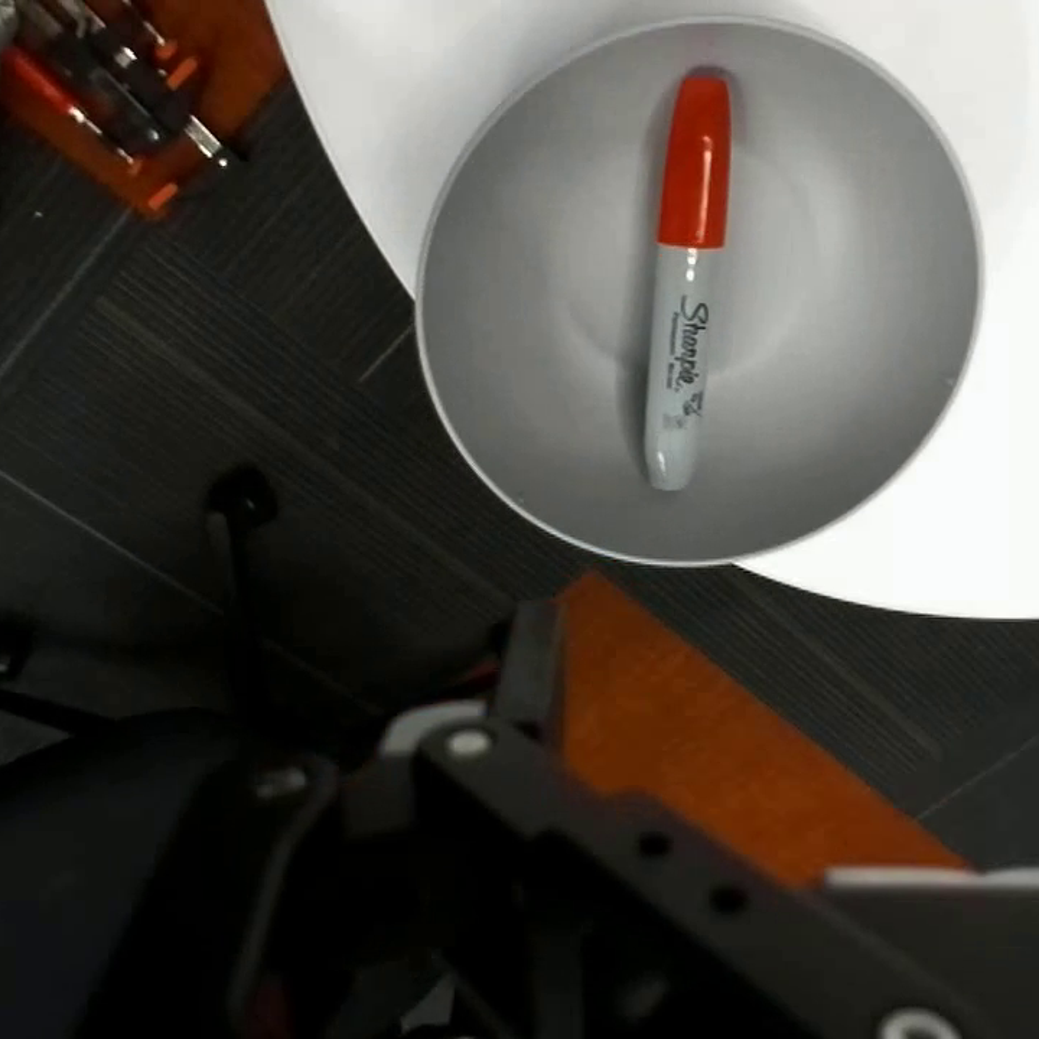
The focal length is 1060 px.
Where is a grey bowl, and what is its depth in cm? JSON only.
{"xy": [878, 331], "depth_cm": 36.2}
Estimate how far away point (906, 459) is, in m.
0.33
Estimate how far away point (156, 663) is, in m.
1.37
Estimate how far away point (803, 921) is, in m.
0.08
